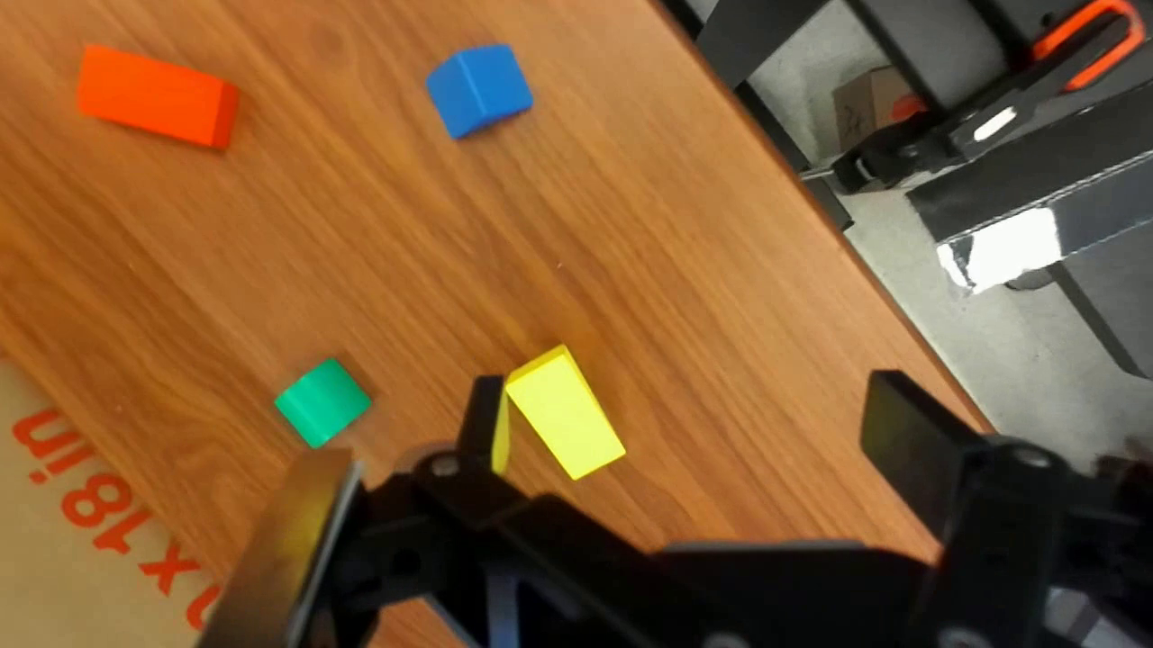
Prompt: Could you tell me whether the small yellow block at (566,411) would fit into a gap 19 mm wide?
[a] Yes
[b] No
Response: [b]

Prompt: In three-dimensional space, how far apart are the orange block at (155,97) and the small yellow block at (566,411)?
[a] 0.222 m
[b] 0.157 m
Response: [a]

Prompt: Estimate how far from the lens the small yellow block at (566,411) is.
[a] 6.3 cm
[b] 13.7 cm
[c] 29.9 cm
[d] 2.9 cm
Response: [c]

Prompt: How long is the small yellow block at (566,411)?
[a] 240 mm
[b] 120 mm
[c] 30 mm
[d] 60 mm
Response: [d]

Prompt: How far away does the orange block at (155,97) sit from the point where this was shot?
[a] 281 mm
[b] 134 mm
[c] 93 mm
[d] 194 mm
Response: [a]

